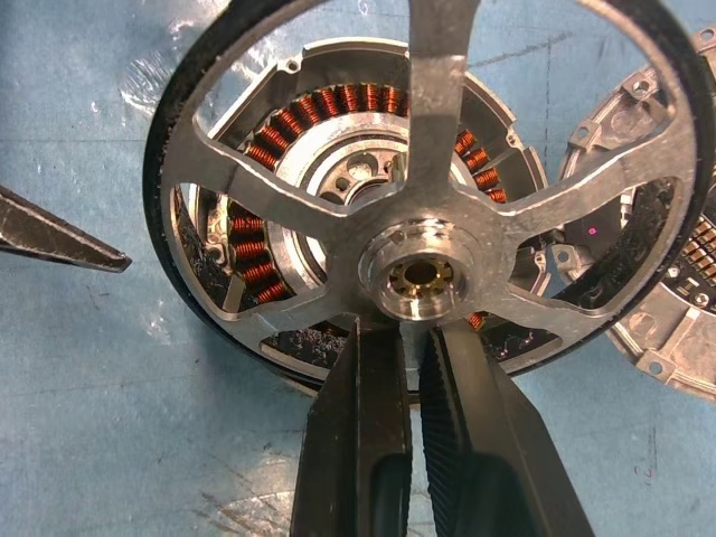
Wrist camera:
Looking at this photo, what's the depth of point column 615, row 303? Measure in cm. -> Looks like 8.5cm.
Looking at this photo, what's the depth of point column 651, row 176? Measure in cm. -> Looks like 6.9cm.
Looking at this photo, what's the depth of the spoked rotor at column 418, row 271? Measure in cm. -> Looks like 7.5cm.
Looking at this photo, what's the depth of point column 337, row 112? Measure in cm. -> Looks like 11.7cm.
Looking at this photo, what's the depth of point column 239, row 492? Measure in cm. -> Looks like 13.0cm.
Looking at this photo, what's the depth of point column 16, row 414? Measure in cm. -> Looks like 11.8cm.
